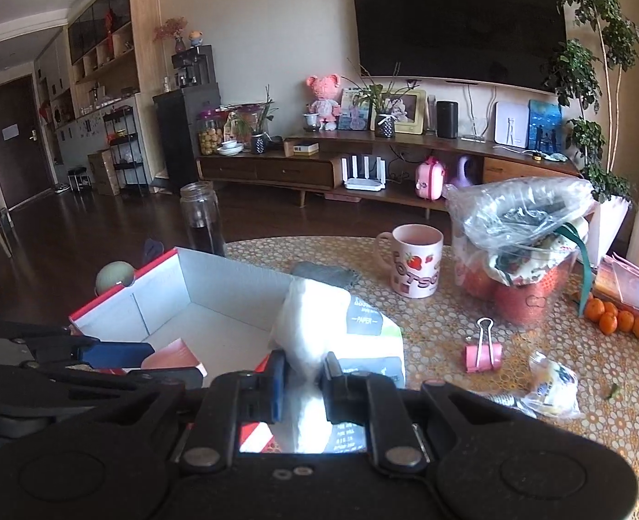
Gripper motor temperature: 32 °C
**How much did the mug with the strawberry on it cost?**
Can't tell from the photo.

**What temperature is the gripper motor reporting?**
The gripper motor is reporting 32 °C.

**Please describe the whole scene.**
A black gripper is holding something soft and white over a round patterned table, next to an open box, a mug, a clear bag and some small orange fruit. Behind the table is a living room with a dark wooden floor, a long TV cabinet full of decorations, a wall-mounted TV and a tall potted plant.

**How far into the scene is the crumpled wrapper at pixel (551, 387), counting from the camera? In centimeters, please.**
29.0

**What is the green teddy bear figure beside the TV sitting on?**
The bear figure is pink, not green, and it sits on the long wooden TV cabinet.

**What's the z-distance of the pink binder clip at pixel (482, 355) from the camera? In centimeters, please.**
38.3

